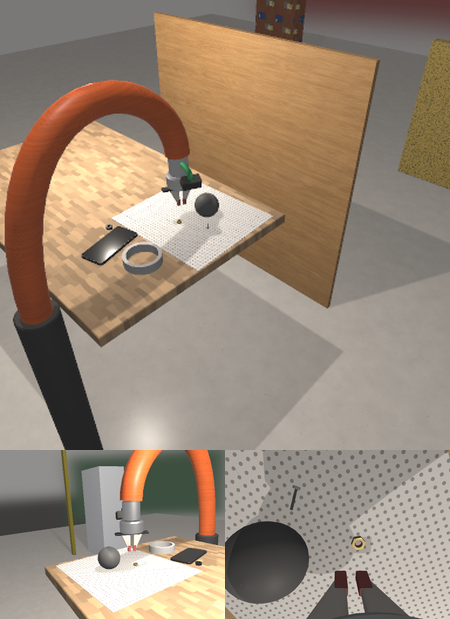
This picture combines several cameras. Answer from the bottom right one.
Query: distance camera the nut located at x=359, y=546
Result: 5.6 inches
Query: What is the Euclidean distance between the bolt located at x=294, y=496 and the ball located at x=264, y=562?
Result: 2.7 inches
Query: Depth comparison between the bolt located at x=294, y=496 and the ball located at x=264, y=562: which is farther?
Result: the bolt
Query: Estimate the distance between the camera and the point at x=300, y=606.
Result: 6.7 inches
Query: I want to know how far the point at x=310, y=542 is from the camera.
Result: 5.7 inches
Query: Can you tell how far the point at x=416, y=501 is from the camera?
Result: 5.2 inches
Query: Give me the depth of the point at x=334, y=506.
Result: 5.2 inches
